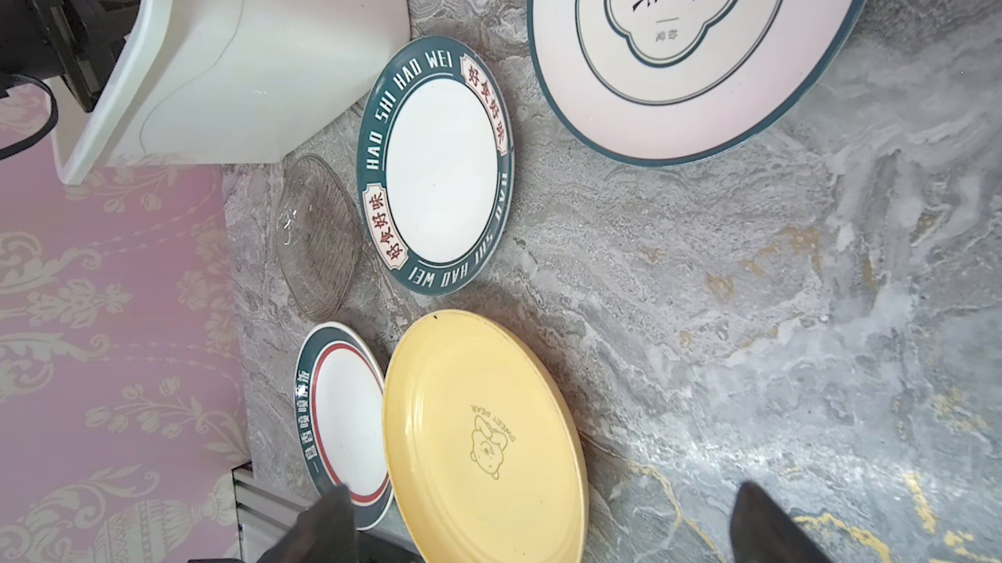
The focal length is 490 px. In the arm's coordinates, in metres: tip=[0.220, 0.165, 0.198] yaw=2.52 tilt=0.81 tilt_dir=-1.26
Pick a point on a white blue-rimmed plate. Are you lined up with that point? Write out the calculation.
White blue-rimmed plate: at (435, 160)
Going straight down, the gripper lands at: (784, 333)
Offset right in the picture ≈ -0.251 m
Offset up in the picture ≈ 0.096 m
Picture right, in the arm's axes = (cos(yaw), sin(yaw)) = (cos(2.52), sin(2.52)) = (-0.813, 0.582)
Picture up, in the arm's axes = (-sin(yaw), cos(yaw)) = (-0.582, -0.813)
Move = offset right × picture right + offset up × picture up = -0.251 × (-0.813, 0.582) + 0.096 × (-0.582, -0.813) = (0.148, -0.224) m
Target = tip + move = (0.220, 0.165) + (0.148, -0.224) = (0.368, -0.059) m
Length of the move = √(0.148² + (-0.224)²) = 0.268 m
Lined up (within 0.02 m)? 0.268 ≥ 0.02, so no
